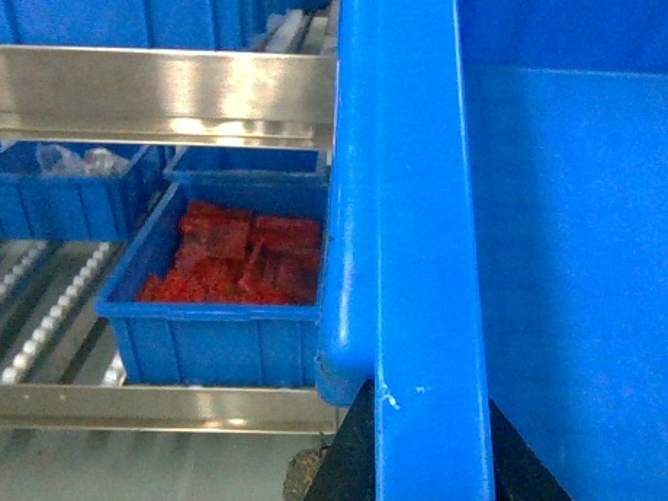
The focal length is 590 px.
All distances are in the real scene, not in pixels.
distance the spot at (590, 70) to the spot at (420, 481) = 28.9 cm.
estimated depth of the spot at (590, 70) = 30.0 cm.
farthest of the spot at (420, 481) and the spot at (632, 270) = The spot at (632, 270).
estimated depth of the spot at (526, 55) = 29.4 cm.
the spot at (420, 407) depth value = 7.4 cm.
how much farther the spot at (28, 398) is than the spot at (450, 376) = 87.7 cm.
